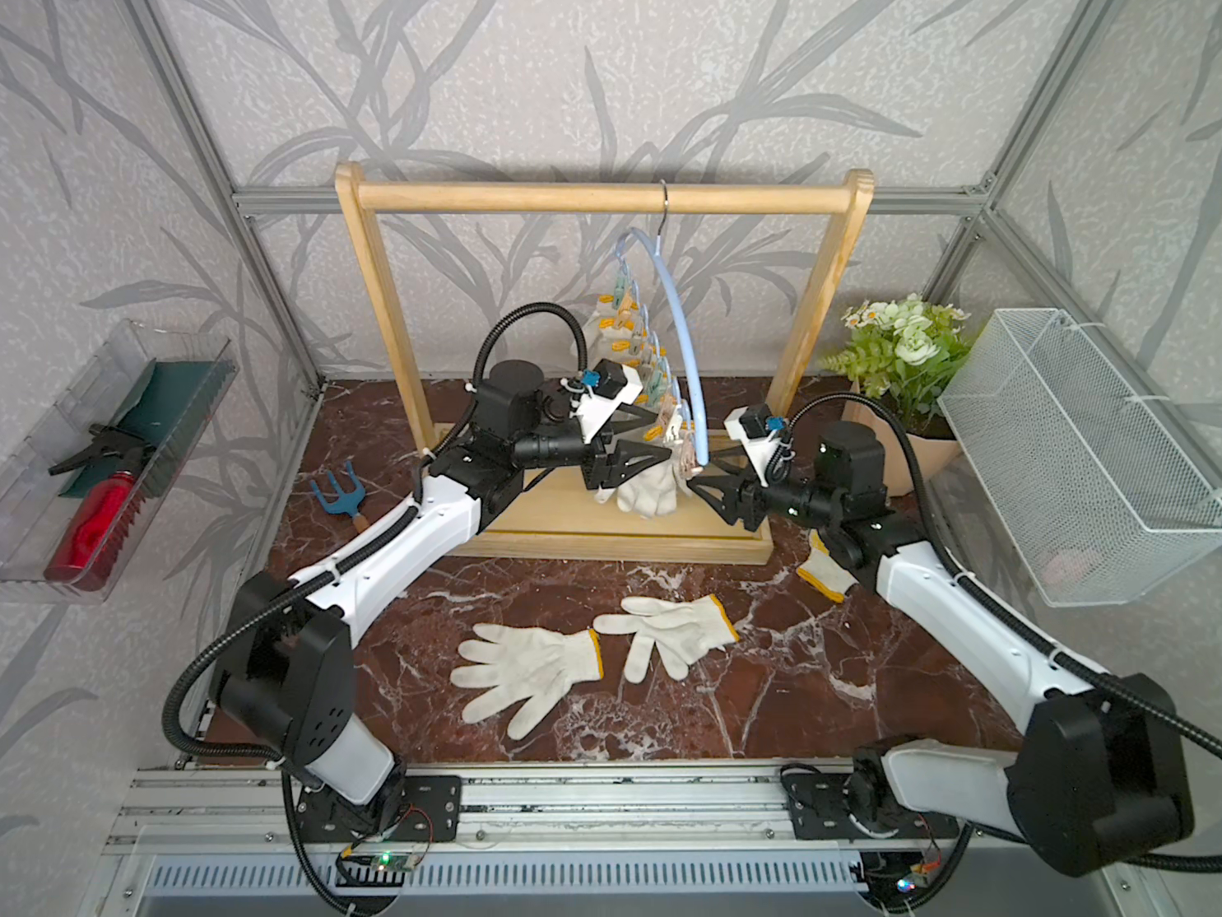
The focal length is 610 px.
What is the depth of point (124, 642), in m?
0.77
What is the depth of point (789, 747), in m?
0.80
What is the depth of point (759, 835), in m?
0.74
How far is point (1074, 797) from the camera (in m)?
0.40
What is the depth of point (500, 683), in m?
0.85
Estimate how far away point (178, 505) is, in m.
0.87
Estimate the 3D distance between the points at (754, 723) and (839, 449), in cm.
42.1
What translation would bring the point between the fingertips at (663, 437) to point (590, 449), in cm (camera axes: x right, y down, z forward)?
-8.9, 1.3, -5.6
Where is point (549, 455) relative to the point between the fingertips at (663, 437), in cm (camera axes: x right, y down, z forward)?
-13.4, 1.9, -5.3
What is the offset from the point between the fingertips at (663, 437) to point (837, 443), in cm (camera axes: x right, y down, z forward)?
17.1, 0.5, -8.5
